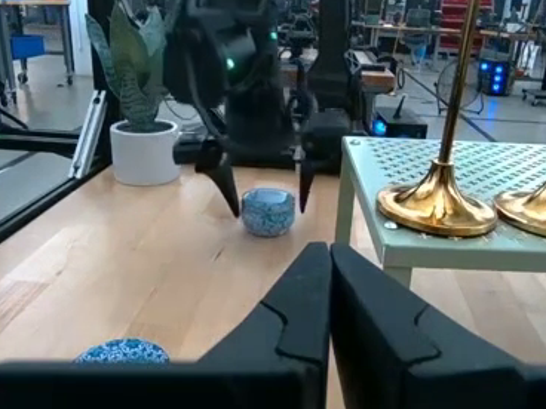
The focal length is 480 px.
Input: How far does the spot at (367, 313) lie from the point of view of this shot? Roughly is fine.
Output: Depth: 3 inches.
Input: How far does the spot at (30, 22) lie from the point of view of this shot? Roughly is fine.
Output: Depth: 191 inches.
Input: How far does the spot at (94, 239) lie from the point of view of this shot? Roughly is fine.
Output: Depth: 21 inches.
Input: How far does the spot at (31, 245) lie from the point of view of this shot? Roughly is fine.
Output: Depth: 20 inches.
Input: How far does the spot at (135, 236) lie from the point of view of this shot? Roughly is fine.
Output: Depth: 21 inches.
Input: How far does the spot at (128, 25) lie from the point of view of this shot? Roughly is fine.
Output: Depth: 23 inches.
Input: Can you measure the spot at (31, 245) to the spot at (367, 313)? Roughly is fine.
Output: About 20 inches, straight-line.
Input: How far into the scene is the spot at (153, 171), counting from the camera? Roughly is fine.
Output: It's roughly 26 inches from the lens.
